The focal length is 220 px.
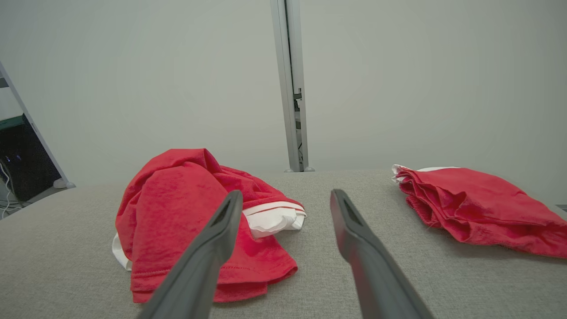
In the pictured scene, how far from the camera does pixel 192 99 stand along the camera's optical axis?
71.2cm

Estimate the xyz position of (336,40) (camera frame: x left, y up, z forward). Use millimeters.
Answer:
(-153, 325, 599)

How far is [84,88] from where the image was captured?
744 millimetres

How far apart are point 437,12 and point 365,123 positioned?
1.073ft

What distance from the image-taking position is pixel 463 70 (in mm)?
574

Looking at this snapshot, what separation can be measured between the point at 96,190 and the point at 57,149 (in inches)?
24.40

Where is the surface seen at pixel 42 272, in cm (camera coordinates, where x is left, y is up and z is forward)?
(30.5, -14.6, 26.4)

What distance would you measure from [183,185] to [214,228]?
0.171 m

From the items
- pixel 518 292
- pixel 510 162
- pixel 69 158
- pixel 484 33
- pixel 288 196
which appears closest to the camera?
pixel 518 292

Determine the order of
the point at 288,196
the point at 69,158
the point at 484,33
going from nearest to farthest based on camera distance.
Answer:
the point at 288,196 < the point at 484,33 < the point at 69,158

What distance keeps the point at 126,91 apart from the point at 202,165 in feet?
2.136

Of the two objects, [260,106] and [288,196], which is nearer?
[288,196]

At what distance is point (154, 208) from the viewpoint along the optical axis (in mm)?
220

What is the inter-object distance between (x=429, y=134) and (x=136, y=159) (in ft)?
3.362

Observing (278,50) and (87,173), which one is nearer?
(278,50)

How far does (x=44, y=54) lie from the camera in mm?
710

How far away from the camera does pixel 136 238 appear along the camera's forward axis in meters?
0.213

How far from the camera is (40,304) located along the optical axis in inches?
8.77

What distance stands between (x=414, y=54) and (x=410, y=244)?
55.2 cm

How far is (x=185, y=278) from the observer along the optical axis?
62mm

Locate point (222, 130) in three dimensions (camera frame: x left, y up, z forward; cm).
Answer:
(19.7, 9.7, 74.3)

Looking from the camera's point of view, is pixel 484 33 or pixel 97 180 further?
pixel 97 180

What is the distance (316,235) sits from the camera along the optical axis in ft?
0.879
